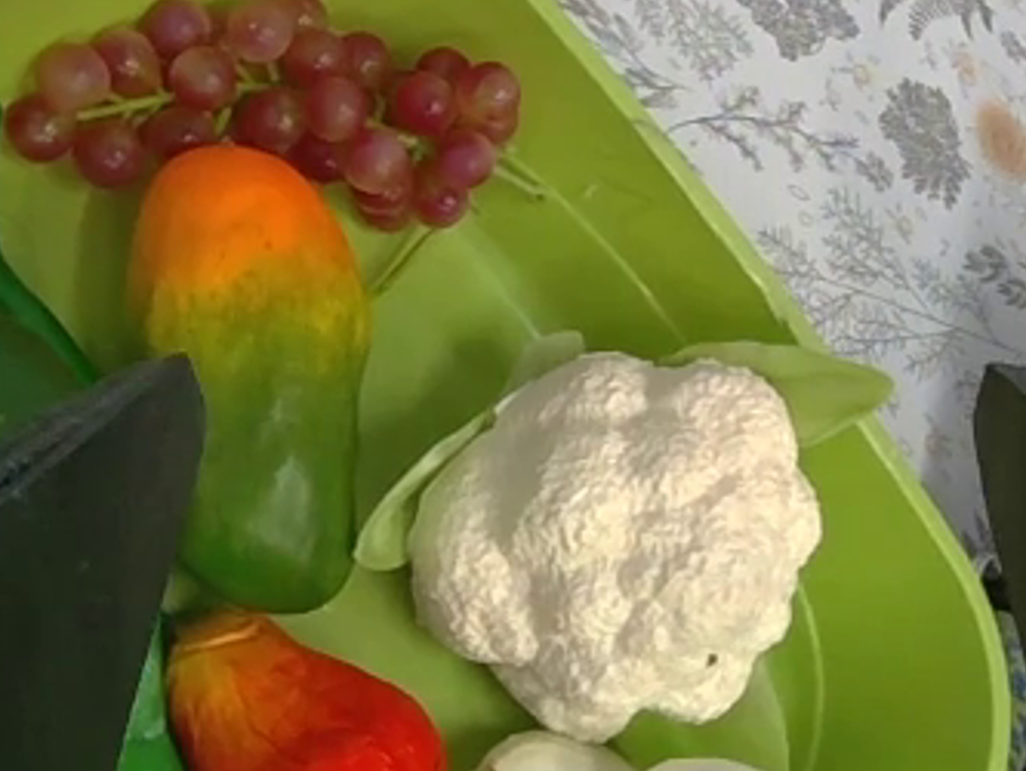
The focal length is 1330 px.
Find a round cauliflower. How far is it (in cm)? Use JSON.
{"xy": [617, 525], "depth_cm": 34.3}
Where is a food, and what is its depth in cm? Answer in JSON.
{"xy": [318, 757], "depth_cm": 30.7}
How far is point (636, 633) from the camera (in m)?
0.345
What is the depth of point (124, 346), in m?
0.328
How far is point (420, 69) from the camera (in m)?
0.389
